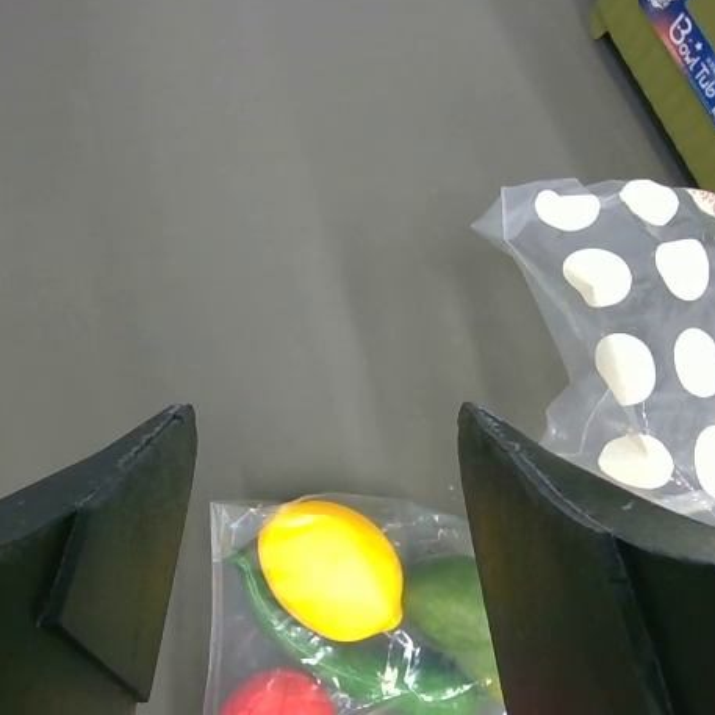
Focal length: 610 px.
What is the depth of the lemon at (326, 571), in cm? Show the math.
Physical size ≈ 7.5 cm
Edge pixels: (263, 571), (401, 571)
Size in pixels = 401 - 263 = 138 px
Distance from the camera = focal length × physical size / size in pixels = 610 × 7.5 / 138 = 33.2 cm
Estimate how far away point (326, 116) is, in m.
0.45
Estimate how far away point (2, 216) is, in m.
0.41
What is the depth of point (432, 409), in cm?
40.5
